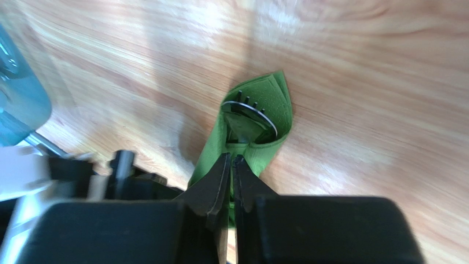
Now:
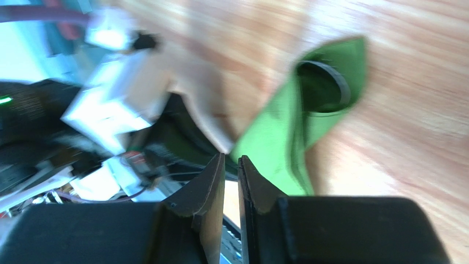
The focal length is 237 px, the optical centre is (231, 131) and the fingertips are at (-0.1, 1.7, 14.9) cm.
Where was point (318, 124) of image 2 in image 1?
[259, 154]
